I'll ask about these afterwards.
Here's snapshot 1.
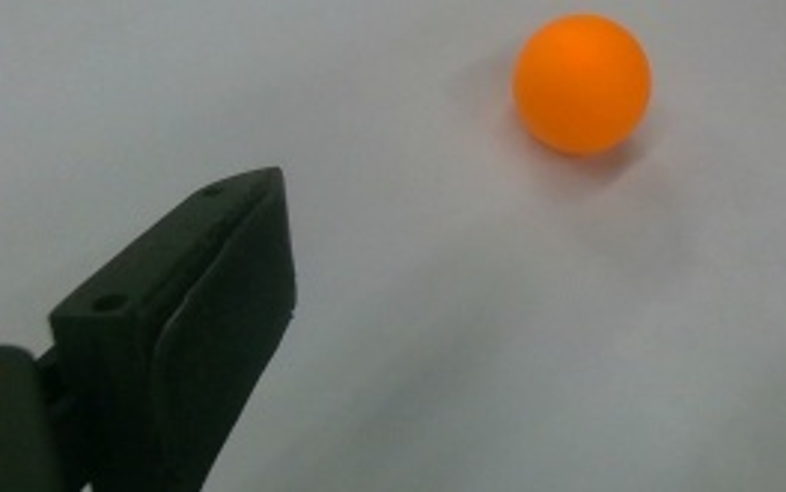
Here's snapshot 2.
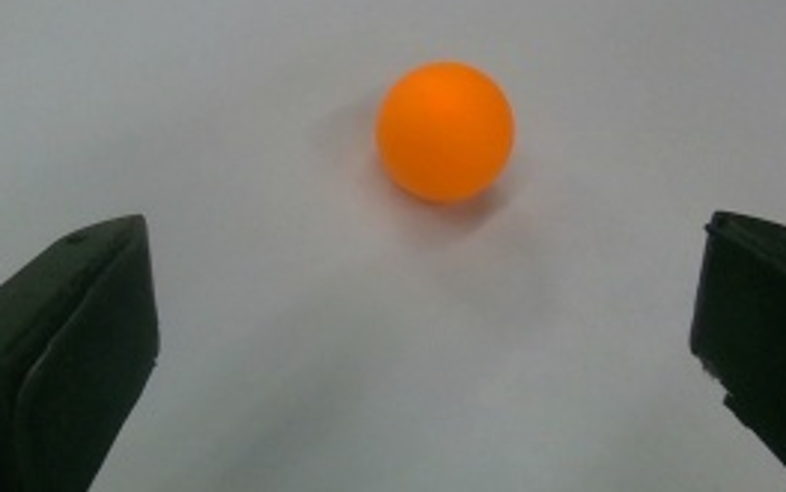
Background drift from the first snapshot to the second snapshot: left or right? Left
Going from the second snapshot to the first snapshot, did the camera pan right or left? Left
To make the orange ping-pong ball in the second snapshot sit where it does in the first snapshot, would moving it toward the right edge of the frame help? Yes
